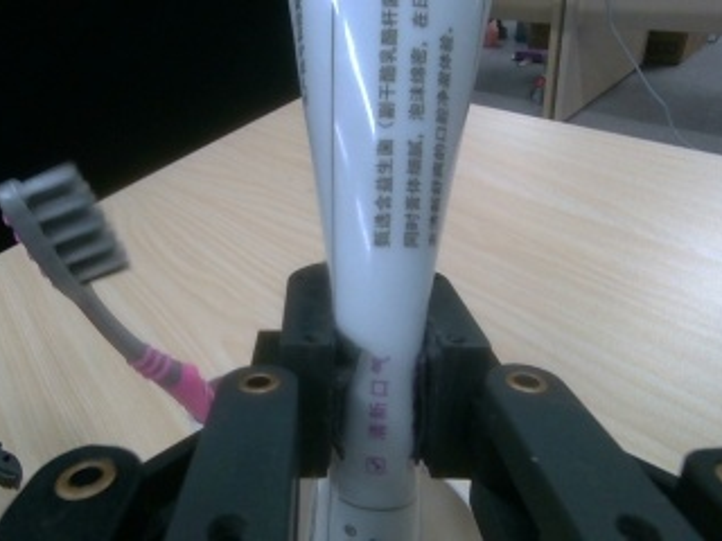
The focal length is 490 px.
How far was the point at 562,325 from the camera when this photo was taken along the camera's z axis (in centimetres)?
28.3

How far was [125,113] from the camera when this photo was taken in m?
0.52

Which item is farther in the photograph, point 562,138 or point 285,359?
point 562,138

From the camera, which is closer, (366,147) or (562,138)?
(366,147)

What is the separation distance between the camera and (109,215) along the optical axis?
453 mm

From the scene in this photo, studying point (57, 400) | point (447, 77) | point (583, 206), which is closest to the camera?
point (447, 77)

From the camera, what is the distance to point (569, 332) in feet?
0.92

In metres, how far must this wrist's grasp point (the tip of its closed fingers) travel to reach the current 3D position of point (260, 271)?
0.26

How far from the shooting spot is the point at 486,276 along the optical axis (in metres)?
0.32

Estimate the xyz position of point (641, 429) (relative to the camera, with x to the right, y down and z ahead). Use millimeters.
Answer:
(127, 72, 234)

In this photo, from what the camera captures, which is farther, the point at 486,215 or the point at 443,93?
the point at 486,215

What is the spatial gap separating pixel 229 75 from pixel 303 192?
25.5cm

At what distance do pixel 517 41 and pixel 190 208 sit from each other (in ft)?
7.36

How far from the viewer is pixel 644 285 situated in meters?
0.30

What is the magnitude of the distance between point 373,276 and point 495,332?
0.23 meters

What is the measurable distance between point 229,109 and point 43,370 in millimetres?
399

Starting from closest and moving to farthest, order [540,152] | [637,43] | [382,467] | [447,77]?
[447,77], [382,467], [540,152], [637,43]

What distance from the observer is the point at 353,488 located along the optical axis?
89mm

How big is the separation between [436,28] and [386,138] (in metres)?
0.01

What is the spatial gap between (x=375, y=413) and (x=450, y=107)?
0.164ft

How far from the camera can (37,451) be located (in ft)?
0.87

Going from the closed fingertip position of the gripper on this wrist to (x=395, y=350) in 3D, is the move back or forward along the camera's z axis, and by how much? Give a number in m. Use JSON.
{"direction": "back", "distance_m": 0.032}

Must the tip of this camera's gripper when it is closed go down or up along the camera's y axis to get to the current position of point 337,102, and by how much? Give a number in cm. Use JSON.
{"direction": "up", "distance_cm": 3.1}

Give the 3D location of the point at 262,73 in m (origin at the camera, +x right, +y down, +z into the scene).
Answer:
(-0.126, -0.252, 0.615)

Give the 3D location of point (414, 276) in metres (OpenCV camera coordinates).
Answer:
(0.008, 0.001, 0.077)

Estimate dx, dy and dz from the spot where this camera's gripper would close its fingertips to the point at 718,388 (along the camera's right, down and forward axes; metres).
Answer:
(0.168, 0.047, 0.131)

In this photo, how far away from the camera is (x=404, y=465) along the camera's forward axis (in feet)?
0.29
